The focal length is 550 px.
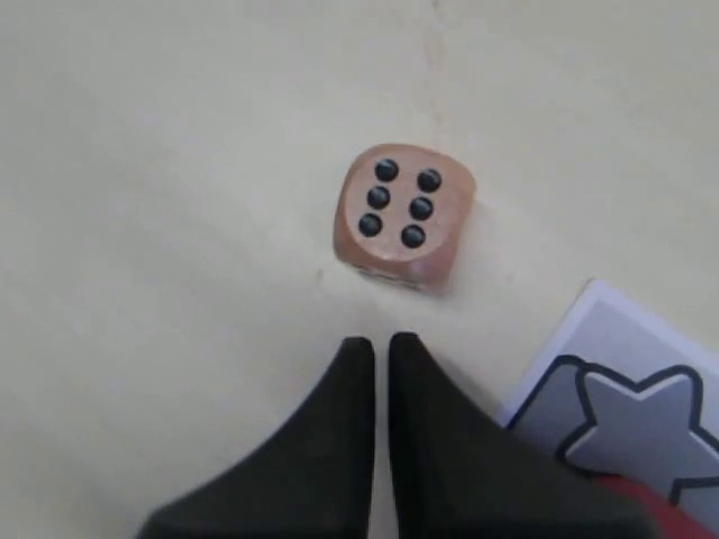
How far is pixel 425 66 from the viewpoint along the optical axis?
0.16 metres

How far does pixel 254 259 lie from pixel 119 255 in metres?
0.04

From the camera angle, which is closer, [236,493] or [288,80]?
[236,493]

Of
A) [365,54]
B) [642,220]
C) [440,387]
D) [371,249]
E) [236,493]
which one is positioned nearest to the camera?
[236,493]

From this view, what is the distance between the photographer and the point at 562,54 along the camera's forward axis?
0.16 m

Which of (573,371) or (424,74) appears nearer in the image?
(573,371)

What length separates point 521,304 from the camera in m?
0.14

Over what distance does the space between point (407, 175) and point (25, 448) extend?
13.1 centimetres

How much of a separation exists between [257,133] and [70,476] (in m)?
0.11

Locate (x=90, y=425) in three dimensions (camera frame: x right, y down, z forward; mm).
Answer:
(-74, 49, 155)

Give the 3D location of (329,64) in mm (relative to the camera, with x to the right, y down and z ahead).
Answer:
(-9, -55, 165)

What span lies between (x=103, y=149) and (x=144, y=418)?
0.08 metres

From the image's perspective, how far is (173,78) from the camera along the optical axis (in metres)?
0.17

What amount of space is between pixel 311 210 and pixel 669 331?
97 millimetres

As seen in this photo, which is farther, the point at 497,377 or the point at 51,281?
the point at 51,281

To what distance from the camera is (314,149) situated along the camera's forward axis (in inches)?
6.33

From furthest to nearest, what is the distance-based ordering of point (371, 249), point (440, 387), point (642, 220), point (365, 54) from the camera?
point (365, 54), point (642, 220), point (371, 249), point (440, 387)

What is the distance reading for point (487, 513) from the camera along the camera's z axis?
53mm

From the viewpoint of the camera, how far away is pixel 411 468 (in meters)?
0.08

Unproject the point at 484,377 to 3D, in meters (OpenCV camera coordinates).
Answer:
(0.032, 0.033, 0.142)

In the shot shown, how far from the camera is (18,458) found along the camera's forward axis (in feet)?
0.51

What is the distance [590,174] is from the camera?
148mm

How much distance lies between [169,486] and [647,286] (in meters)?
0.13
